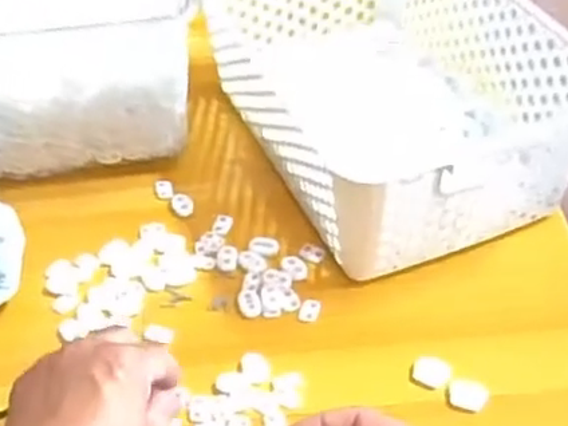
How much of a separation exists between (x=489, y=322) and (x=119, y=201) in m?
0.296

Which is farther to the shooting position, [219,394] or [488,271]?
[488,271]

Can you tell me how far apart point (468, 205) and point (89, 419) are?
281 millimetres

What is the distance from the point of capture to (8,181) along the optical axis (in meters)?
0.654

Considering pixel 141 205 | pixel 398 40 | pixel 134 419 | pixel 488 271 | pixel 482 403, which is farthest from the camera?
pixel 398 40

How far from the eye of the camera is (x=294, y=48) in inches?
28.93

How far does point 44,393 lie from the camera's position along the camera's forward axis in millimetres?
414

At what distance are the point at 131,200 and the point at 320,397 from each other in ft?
0.769

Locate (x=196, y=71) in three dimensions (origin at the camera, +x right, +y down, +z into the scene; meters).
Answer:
(-0.079, -0.124, 0.745)

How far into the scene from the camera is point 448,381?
0.501 metres

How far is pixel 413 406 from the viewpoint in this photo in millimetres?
497

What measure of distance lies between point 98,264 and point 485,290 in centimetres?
27.6

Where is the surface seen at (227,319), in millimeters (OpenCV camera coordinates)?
(-39, 73, 546)

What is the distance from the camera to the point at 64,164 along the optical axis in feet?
2.131

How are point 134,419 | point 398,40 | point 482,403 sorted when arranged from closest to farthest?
point 134,419 < point 482,403 < point 398,40

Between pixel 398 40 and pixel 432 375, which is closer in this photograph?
pixel 432 375

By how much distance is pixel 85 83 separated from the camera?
0.598 meters

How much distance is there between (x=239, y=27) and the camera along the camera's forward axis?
0.720m

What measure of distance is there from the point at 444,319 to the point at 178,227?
0.690ft

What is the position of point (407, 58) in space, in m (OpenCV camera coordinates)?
(0.105, -0.129, 0.710)

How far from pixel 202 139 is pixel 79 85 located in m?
0.126

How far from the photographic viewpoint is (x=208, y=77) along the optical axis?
742 millimetres

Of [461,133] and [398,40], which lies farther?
[398,40]
